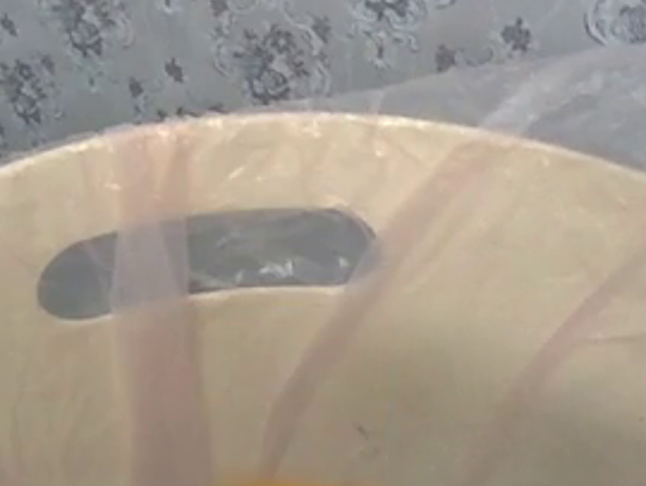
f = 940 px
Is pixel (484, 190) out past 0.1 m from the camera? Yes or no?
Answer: Yes
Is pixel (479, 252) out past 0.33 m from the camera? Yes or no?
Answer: No
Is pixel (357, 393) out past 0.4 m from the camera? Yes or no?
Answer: No
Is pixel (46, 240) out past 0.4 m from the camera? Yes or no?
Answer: No
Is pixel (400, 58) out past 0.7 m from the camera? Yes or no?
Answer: No
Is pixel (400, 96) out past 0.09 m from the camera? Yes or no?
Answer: Yes
